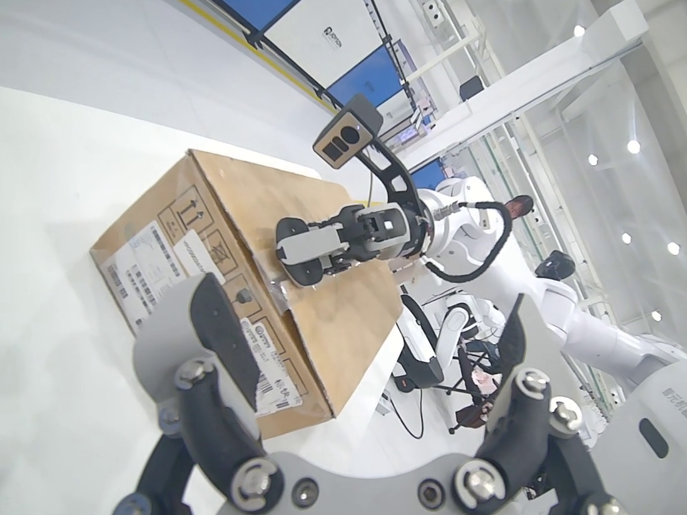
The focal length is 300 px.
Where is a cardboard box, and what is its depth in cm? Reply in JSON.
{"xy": [212, 214], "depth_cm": 22.5}
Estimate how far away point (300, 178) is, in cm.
36.9
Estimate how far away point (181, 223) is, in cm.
23.5
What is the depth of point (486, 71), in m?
5.49
